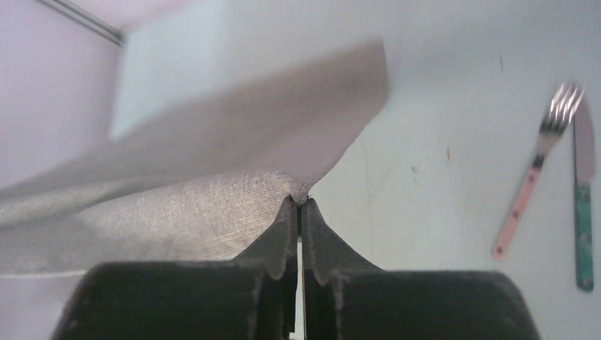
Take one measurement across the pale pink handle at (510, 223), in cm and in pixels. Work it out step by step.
Physical size ~ 12.0 cm
Edge pixels: (495, 258), (536, 167)
Size in pixels = sqrt((536 - 495)**2 + (258 - 167)**2) = 100 px
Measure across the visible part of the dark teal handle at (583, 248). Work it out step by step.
Physical size ~ 11.5 cm
Edge pixels: (581, 184), (585, 290)
Size in pixels = sqrt((585 - 581)**2 + (290 - 184)**2) = 106 px
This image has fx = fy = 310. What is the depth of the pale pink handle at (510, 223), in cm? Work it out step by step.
Distance = focal length * physical size / size in pixels = 310 * 12.0 / 100 = 37.2 cm
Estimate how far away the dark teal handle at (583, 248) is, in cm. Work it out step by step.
Distance = focal length * physical size / size in pixels = 310 * 11.5 / 106 = 33.6 cm
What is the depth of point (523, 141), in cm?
37.9
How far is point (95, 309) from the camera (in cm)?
3.0
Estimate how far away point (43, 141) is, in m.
0.72
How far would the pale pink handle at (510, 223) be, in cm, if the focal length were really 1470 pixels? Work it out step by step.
Distance = focal length * physical size / size in pixels = 1470 * 12.0 / 100 = 176.4 cm
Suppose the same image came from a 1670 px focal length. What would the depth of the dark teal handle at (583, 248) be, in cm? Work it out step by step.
Distance = focal length * physical size / size in pixels = 1670 * 11.5 / 106 = 181.2 cm
